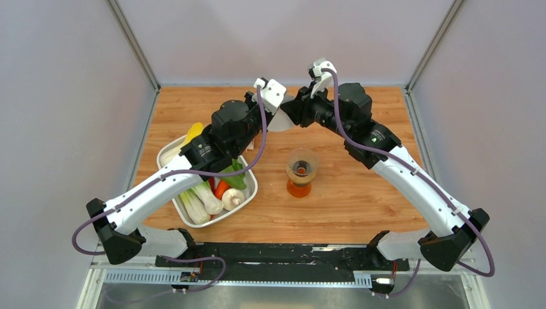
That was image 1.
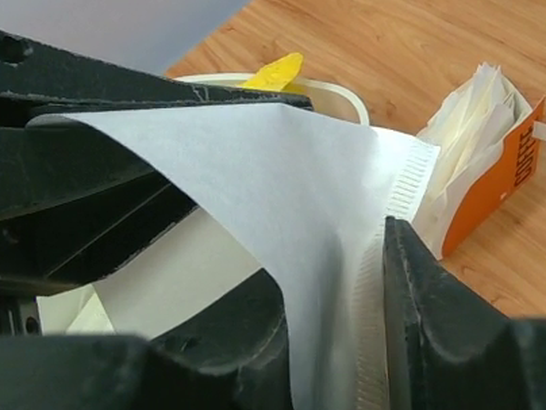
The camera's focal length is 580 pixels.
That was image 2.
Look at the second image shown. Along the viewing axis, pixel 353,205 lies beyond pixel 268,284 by 56 mm.
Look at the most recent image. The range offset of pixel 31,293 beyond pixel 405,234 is 32 mm.
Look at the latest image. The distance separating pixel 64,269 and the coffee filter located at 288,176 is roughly 62 mm.
